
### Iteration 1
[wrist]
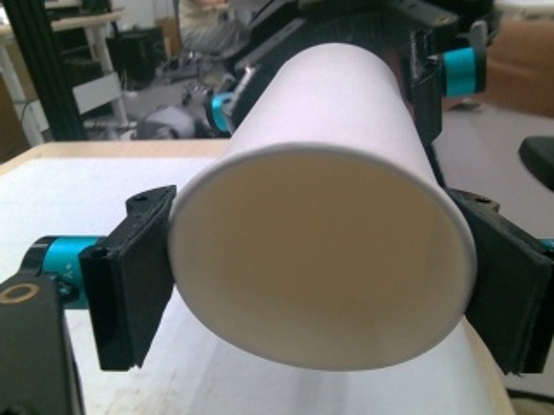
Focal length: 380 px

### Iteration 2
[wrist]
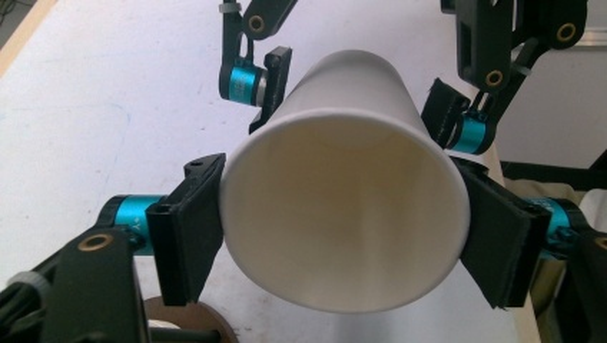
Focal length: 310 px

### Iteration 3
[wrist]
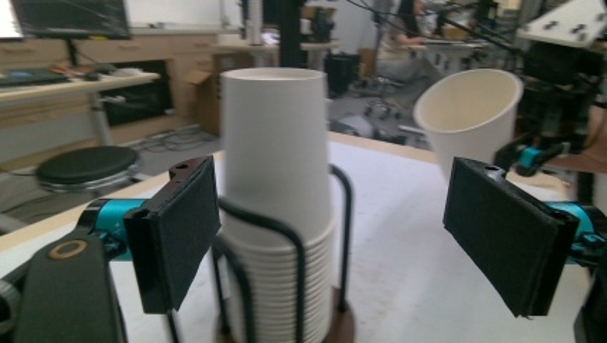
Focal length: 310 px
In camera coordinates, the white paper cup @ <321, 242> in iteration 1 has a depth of 8 cm.
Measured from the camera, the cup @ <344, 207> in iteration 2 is 11 cm away.
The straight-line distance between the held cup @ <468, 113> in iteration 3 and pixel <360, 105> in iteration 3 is 334 cm.
